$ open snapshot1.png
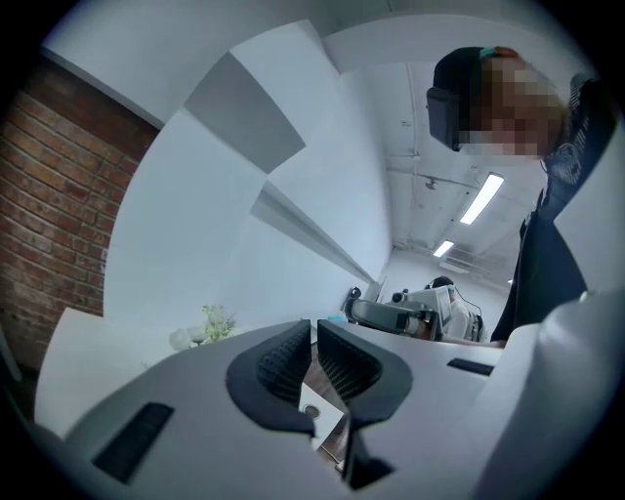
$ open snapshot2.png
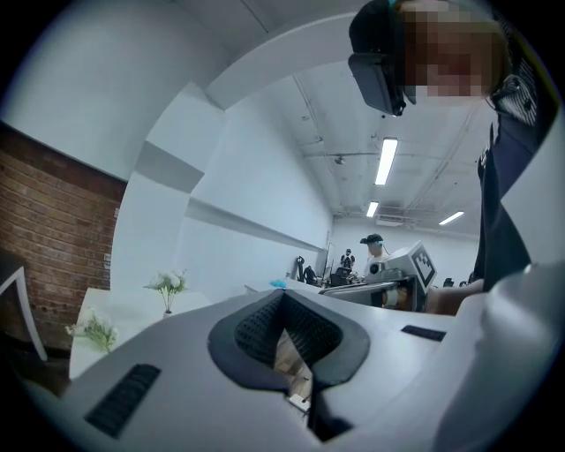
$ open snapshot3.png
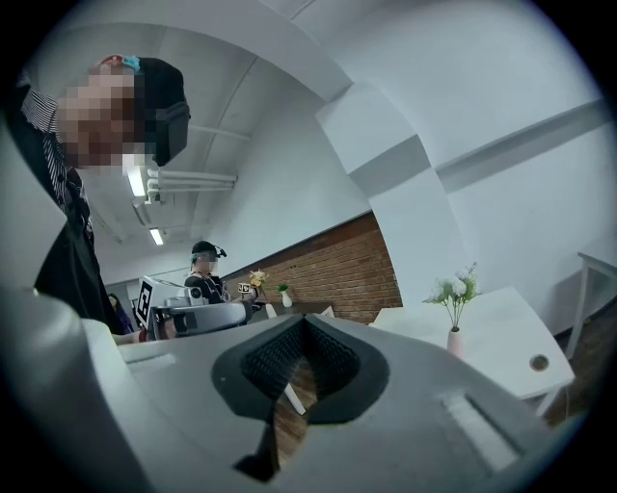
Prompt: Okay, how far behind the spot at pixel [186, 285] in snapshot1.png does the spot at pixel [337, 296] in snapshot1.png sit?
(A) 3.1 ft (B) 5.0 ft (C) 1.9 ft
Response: B

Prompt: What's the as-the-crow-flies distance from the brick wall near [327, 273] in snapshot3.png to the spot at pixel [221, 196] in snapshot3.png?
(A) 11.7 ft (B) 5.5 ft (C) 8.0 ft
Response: C

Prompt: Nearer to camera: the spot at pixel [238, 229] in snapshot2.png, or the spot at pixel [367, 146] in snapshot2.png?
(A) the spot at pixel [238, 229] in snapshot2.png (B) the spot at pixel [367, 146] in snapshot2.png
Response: A

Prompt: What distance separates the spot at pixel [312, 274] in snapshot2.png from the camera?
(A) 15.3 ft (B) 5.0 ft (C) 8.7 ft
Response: C

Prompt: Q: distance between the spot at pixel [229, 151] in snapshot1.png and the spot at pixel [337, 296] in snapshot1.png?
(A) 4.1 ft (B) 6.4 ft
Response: B

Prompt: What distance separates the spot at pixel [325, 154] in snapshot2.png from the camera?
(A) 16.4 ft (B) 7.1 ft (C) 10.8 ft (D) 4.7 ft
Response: B

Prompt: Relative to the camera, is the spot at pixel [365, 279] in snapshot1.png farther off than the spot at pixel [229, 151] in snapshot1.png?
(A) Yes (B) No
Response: A

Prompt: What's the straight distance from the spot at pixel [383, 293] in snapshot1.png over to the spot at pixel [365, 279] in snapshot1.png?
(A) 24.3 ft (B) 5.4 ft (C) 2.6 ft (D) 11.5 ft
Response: B

